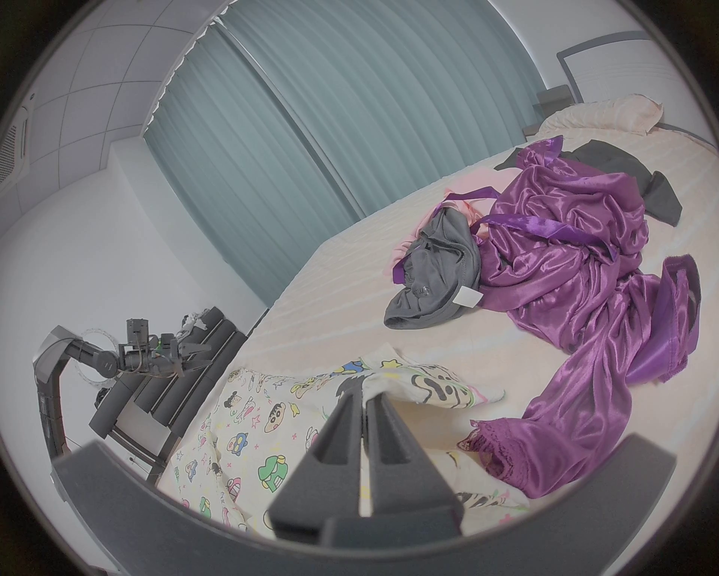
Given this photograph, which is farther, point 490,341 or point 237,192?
point 237,192

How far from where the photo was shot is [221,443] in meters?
0.23

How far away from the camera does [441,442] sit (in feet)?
0.39

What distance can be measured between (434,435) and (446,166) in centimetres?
150.0

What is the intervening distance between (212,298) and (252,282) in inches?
19.62

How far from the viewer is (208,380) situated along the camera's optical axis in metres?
1.38

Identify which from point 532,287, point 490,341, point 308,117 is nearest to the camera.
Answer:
point 532,287

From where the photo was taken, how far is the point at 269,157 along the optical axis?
1297 mm

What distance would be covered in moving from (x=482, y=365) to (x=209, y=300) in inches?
89.27

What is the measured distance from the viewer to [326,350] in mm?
308

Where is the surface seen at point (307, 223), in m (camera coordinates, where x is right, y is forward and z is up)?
(-0.441, 1.600, 0.557)

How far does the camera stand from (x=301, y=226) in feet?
5.34

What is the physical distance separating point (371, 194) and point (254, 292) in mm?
1769

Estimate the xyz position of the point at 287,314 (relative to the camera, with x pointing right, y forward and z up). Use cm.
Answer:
(-21.6, 56.8, -8.1)

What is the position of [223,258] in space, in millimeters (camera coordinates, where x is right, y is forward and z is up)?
(-1549, 1938, 340)

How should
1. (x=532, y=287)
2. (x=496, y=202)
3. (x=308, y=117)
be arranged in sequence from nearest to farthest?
1. (x=532, y=287)
2. (x=496, y=202)
3. (x=308, y=117)

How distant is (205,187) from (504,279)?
2365 millimetres

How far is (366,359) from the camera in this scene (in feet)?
0.73

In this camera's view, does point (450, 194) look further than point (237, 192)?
No

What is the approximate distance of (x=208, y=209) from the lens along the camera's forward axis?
5.323 ft

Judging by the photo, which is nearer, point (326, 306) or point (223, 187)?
point (326, 306)

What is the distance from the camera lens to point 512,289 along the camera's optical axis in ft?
0.52

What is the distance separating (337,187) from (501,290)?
1.47 metres
